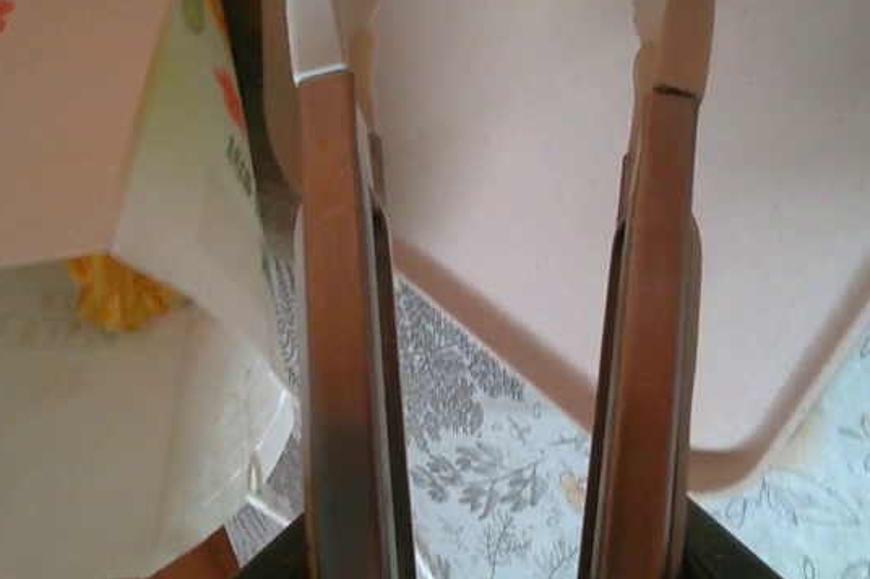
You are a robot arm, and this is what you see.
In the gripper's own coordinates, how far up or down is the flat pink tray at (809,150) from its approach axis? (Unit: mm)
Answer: 38 millimetres up
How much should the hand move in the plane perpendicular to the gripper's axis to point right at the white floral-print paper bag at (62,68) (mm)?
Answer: 127 millimetres left; 50 millimetres up
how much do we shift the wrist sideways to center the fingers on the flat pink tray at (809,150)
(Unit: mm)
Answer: 72 millimetres right
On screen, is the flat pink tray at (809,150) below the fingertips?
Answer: no
